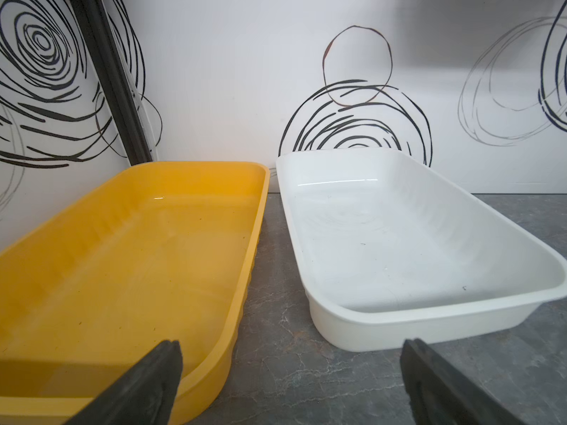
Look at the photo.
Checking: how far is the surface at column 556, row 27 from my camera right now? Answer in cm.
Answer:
37.6cm
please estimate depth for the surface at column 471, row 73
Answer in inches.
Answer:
16.3in
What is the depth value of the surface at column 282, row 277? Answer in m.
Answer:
0.298m
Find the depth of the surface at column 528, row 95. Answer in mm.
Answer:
421mm
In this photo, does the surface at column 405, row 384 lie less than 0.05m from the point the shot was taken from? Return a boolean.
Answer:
False
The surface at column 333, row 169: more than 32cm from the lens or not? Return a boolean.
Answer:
True
